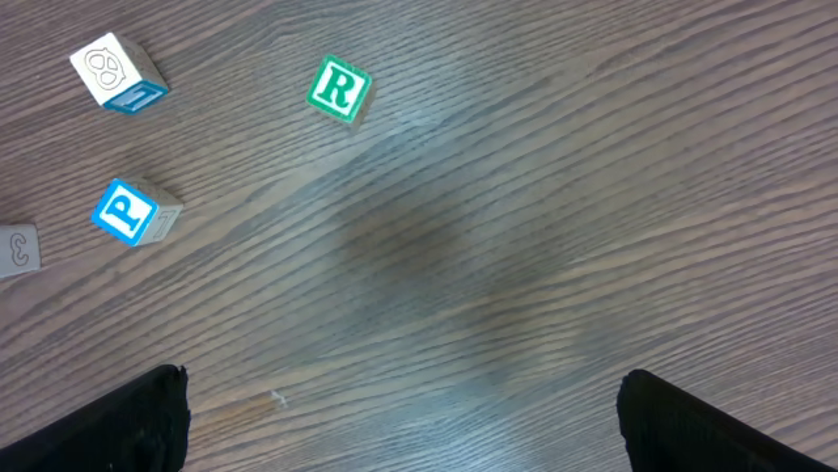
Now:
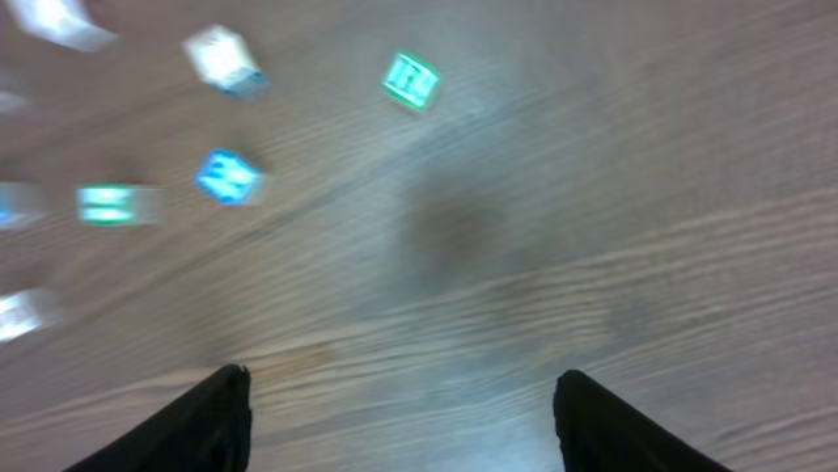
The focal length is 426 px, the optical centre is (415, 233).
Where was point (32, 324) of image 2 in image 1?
out of view
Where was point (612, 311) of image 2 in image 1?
[581, 332]
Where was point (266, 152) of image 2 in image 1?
[180, 180]
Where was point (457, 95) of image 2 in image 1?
[396, 103]
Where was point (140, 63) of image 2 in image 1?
[13, 79]
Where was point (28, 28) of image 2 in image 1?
out of view
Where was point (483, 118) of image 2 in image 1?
[427, 128]
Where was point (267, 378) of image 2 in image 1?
[197, 441]
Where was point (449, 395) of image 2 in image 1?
[410, 440]
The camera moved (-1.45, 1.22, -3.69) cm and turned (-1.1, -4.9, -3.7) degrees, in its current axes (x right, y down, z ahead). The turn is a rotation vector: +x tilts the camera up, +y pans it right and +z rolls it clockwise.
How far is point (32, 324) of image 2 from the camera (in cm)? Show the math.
Match in image 1: out of view, so can't triangulate
Estimated depth ≈ 32.7 cm
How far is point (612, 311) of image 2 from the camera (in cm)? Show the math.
Match in image 1: (581, 332)
Lens distortion: small
Without the rotation = (581, 332) rotated by (1.1, 4.9, 3.7) degrees = (617, 339)
Disparity in y = 339 - 311 = 28 px
Pixels from centre = 339 - 233 = 106 px
Depth = (focal length * move down - pixels from centre * move ahead) / disparity = (426 * 1.22 - 106 * (-3.69)) / 28 = (519.72 - (-391.14)) / 28 = 910.86 / 28 = 32.5 cm
